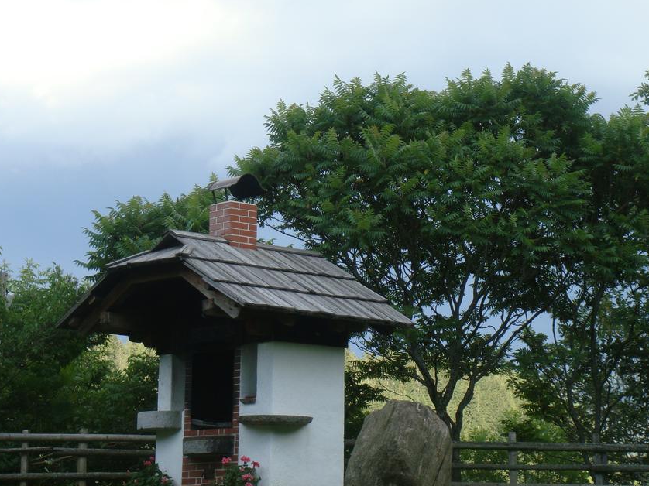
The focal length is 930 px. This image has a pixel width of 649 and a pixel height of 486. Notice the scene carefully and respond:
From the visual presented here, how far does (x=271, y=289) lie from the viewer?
558 inches

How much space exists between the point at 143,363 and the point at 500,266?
9284 millimetres

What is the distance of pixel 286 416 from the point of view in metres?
13.7

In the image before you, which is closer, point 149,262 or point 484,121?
point 149,262

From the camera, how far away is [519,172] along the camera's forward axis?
1878cm

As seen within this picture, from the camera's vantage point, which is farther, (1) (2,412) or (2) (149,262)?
(1) (2,412)

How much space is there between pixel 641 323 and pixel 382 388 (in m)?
6.31

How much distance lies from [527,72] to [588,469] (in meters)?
8.71

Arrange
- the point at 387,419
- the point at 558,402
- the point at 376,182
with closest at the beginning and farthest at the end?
the point at 387,419 → the point at 376,182 → the point at 558,402

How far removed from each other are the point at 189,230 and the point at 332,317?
27.3ft

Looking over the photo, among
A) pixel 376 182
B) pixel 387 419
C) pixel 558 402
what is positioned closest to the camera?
pixel 387 419

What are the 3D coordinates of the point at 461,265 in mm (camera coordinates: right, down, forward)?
(3089, 516, 21015)

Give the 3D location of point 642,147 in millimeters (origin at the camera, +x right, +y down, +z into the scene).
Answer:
(6768, -2036, 19800)

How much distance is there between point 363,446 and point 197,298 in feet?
12.2

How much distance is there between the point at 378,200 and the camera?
65.2 feet

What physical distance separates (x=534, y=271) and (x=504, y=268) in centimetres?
77

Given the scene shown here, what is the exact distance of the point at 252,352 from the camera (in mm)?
14458

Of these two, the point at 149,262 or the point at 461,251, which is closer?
the point at 149,262

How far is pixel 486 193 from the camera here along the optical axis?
1855cm

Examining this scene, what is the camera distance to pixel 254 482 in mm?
13619

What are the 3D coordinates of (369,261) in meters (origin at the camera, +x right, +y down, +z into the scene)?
(1.00, 0.41, 20.86)

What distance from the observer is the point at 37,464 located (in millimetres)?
20148

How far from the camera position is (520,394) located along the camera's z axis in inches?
901
